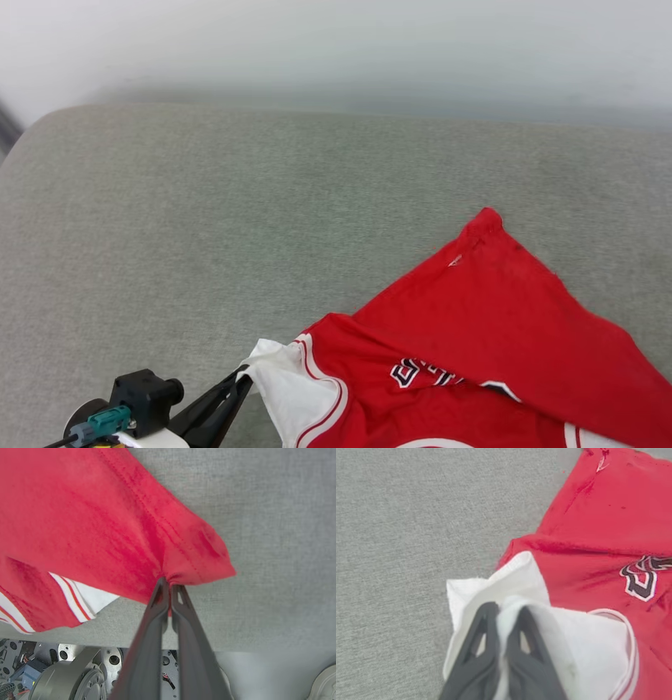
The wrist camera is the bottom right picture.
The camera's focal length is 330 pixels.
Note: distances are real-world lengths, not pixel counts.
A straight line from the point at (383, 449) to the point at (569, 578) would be 0.210 meters long.
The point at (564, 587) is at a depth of 0.238 meters.
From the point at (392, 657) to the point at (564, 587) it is 0.123 meters.
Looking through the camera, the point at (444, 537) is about 0.253 meters away.
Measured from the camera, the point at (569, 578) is 0.241 meters away.
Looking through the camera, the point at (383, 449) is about 0.313 meters away.
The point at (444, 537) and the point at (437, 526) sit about 0.013 meters from each other.
